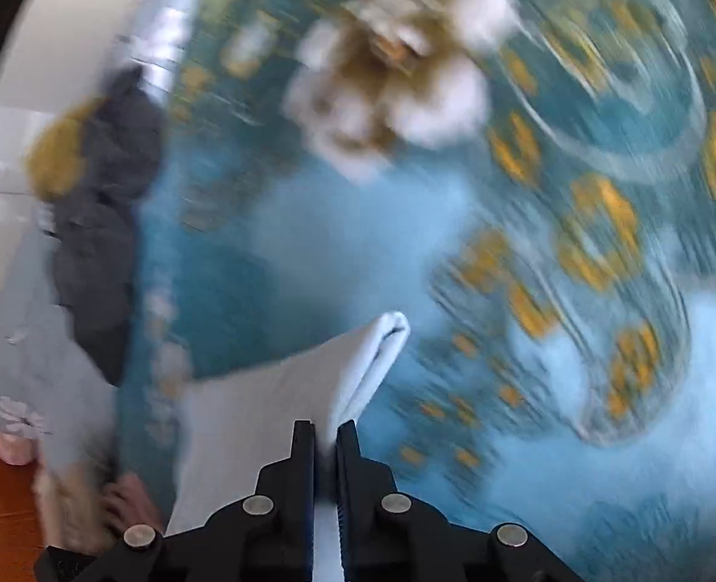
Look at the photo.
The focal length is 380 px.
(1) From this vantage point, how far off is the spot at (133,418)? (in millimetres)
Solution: about 486 millimetres
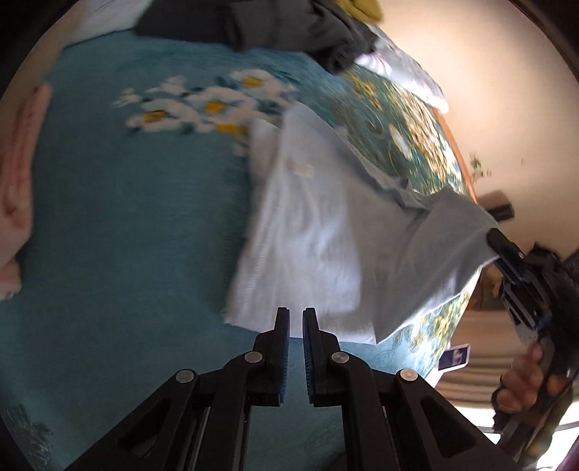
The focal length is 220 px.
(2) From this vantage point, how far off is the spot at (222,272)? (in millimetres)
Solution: about 179 millimetres
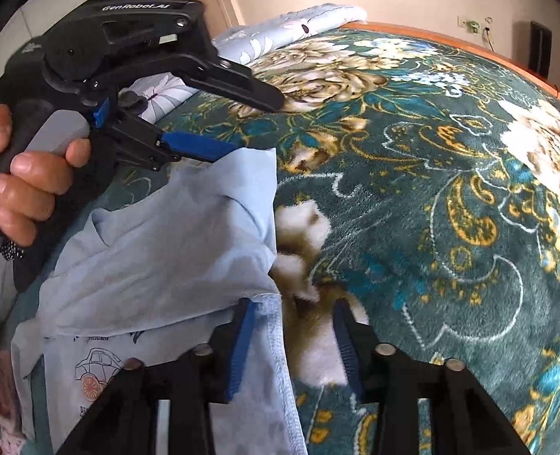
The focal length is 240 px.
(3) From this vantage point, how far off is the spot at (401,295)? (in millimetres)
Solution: about 122 millimetres
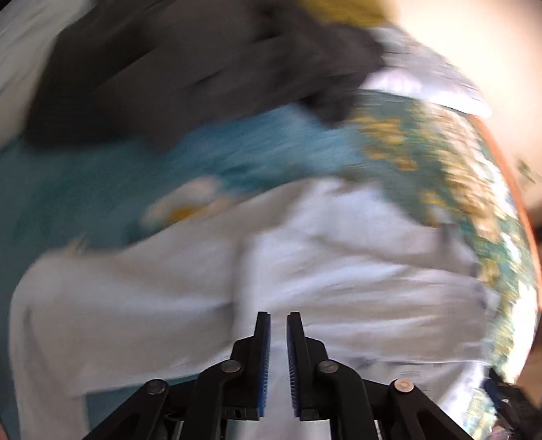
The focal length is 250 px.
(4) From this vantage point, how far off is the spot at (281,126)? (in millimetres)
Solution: about 251 millimetres
